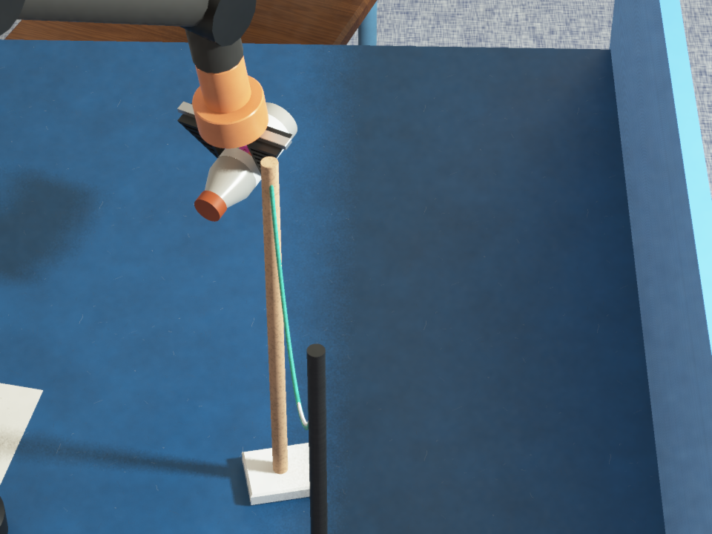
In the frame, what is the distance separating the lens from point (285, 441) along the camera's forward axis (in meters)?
1.886

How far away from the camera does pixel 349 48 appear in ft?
7.959

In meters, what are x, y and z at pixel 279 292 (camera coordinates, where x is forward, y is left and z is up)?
(1.749, 0.067, -0.022)

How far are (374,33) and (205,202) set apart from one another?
3.560 feet

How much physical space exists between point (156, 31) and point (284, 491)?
3.551 feet

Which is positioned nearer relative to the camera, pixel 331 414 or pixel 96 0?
pixel 96 0

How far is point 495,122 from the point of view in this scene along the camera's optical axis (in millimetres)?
2323

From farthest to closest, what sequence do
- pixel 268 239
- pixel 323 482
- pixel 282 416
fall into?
pixel 282 416 → pixel 268 239 → pixel 323 482

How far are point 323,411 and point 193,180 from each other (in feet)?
2.491

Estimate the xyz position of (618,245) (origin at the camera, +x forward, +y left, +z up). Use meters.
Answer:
(2.170, -0.286, 0.023)

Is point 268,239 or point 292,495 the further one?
point 292,495

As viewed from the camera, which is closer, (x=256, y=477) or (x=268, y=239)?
(x=268, y=239)

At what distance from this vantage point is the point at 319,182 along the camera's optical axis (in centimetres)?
224.6

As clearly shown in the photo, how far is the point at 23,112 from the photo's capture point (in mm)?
2335

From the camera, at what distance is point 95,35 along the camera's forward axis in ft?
9.195

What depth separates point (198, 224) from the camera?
7.199 ft

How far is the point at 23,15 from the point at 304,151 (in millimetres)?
724

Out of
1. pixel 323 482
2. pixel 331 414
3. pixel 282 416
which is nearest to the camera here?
pixel 323 482

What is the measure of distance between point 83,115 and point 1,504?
0.617 meters

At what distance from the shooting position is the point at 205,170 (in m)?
2.260

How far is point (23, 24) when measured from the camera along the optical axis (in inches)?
111.02

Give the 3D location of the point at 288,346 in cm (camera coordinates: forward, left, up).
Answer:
(168.6, 5.7, -6.7)

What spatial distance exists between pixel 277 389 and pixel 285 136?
26.8 centimetres
